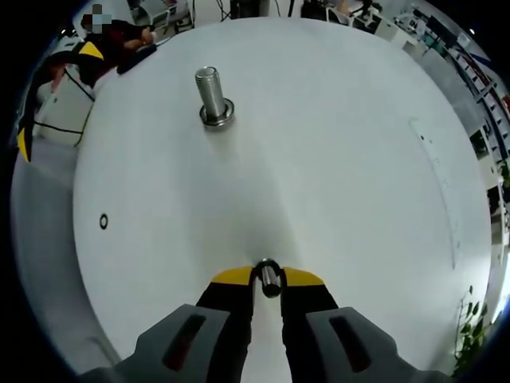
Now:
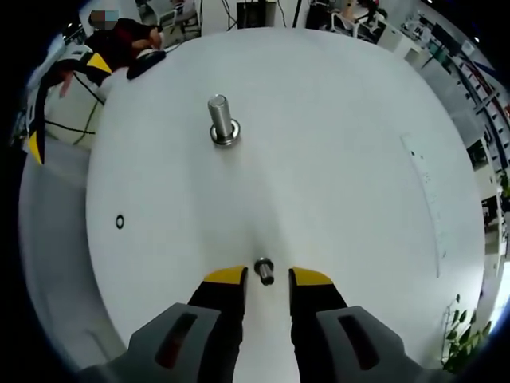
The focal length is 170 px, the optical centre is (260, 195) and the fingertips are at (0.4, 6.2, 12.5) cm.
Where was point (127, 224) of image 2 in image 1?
[113, 224]
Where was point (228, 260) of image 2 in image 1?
[226, 261]
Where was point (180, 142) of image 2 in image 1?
[169, 129]
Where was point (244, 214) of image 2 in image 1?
[241, 206]
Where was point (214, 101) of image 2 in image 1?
[202, 72]
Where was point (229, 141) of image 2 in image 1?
[221, 121]
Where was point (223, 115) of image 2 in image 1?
[213, 89]
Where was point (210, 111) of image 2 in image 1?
[199, 86]
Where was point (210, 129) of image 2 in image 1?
[200, 110]
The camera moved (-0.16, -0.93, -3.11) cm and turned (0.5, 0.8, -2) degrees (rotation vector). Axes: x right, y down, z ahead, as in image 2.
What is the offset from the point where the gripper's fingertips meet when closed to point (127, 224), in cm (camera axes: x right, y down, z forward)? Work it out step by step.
In image 1: (113, 224)
Lens distortion: too large to triangulate
Depth ≈ 16.8 cm
Right of the camera ≈ -17.3 cm
Down from the camera ≈ 3.8 cm
From the fingertips = (right, down, depth) - fingertips = (-17.3, 3.8, 16.8) - (0.4, 6.2, 12.5) = (-17.7, -2.4, 4.3) cm
Is that point where the fingertips would close? no
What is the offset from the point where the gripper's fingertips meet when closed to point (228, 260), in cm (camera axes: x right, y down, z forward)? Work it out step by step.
In image 1: (226, 261)
Lens distortion: small
Corrected for the turn = (226, 261) rotated by (-0.5, -0.8, 2) degrees = (221, 262)
Parallax in x = 221 - 228 = -7 px, too small to triangulate
Depth ≈ 16.7 cm
Right of the camera ≈ -3.4 cm
Down from the camera ≈ 6.8 cm
From the fingertips = (right, down, depth) - fingertips = (-3.4, 6.8, 16.7) - (0.4, 6.2, 12.5) = (-3.8, 0.6, 4.2) cm
Is that point where the fingertips would close? no
